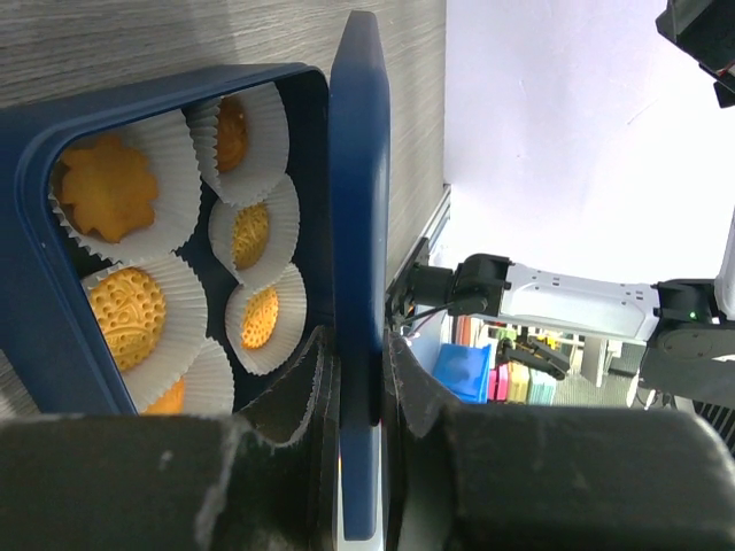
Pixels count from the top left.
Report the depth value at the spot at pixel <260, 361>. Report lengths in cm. 30.0 cm
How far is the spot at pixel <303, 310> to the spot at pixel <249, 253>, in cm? 6.8 cm
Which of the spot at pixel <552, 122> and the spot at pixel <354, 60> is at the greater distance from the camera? The spot at pixel <552, 122>
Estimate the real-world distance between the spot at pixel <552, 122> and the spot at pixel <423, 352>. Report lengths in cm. 48.4 cm
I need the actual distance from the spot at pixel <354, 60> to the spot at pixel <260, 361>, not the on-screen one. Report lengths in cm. 23.8 cm
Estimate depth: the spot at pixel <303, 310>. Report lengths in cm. 33.7 cm
